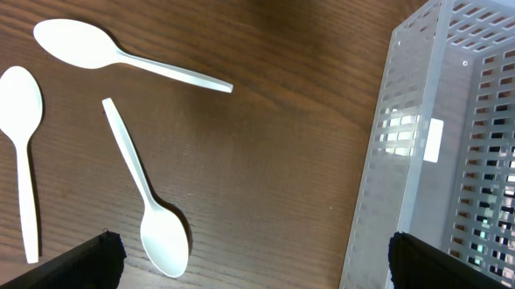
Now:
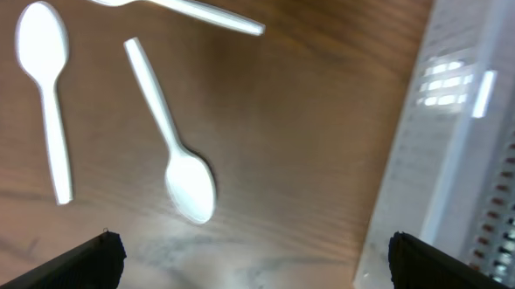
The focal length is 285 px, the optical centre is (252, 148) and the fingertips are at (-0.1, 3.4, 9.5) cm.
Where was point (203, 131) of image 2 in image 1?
[175, 185]
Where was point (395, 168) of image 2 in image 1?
[362, 213]
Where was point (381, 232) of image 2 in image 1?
[354, 274]
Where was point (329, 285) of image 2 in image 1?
out of view
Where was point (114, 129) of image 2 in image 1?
[87, 185]
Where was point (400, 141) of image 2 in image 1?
[364, 186]
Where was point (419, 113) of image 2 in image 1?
[379, 161]
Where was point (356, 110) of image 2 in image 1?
[323, 159]
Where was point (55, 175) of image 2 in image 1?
[24, 233]
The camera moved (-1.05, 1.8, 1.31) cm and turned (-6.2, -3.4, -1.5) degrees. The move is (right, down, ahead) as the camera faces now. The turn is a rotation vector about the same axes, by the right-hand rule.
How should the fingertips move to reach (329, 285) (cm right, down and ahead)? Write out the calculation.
Same point in image 1: out of view, so can't triangulate
Estimated depth: about 28.2 cm
Right of the camera: about 7.6 cm
Down from the camera: about 13.8 cm
From the fingertips = (right, down, depth) - fingertips = (7.6, 13.8, 28.2) - (-0.1, 3.4, 9.5) = (7.7, 10.4, 18.7) cm
Would the fingertips close on that exact spot? no
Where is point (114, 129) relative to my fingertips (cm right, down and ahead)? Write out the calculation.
Same point in image 1: (87, 185)
Lens distortion: small
With the camera's turn undone = (87, 185) rotated by (6.2, 3.4, 1.5) degrees = (109, 149)
Parallax in y = 149 - 129 = 20 px
Pixels from centre = 149 - 148 = 1 px
Depth = (focal length * move down - pixels from centre * move ahead) / parallax = (285 * 1.8 - 1 * 1.31) / 20 = (513 - 1.31) / 20 = 511.69 / 20 = 25.6 cm
Right of the camera = (x - centre x) * depth / focal length = (114 - 252) * 25.6 / 285 = -12.4 cm
Down from the camera = (y - centre y) * depth / focal length = (129 - 148) * 25.6 / 285 = -1.7 cm
From the fingertips = (right, down, depth) - fingertips = (-12.4, -1.7, 25.6) - (-0.1, 3.4, 9.5) = (-12.3, -5.1, 16.1) cm
Would the fingertips close on that exact spot? no
